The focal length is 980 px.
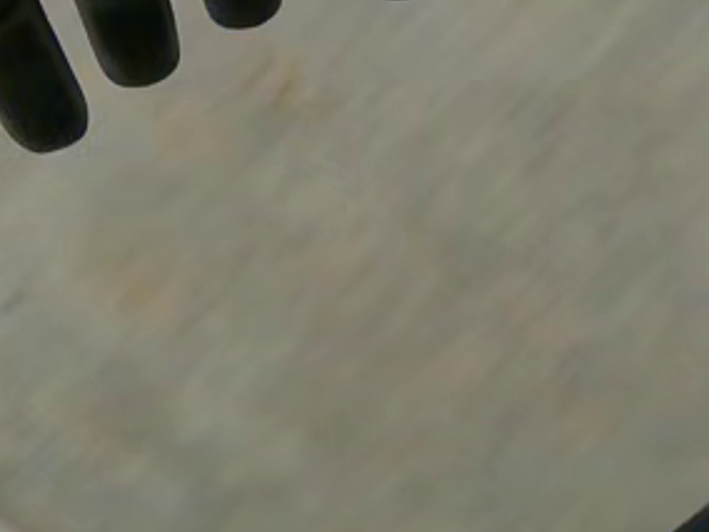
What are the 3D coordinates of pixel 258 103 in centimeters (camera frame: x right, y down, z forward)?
(-5.4, -9.3, 58.9)

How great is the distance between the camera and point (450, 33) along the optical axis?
1.895 ft

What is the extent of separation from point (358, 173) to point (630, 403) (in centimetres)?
21.1

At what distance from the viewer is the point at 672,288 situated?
0.568 meters

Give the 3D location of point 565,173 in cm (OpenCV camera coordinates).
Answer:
(12.4, -5.3, 57.2)

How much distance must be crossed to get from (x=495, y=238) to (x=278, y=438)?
177 millimetres

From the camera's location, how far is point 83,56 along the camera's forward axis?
1.960 feet

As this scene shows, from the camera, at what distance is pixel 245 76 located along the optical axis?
0.589 m

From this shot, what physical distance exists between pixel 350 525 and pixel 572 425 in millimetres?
148

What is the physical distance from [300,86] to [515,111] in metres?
0.125

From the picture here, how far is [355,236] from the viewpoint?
0.585 meters

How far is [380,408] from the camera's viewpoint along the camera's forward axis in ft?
1.919

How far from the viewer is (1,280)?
60.6 centimetres

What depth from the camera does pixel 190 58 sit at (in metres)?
0.591

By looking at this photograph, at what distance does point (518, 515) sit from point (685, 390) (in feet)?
0.411

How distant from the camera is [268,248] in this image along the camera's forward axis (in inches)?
23.21

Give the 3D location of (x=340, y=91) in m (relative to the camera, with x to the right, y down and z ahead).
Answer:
(-0.007, -0.100, 0.584)

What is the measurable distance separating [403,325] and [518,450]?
10.2cm
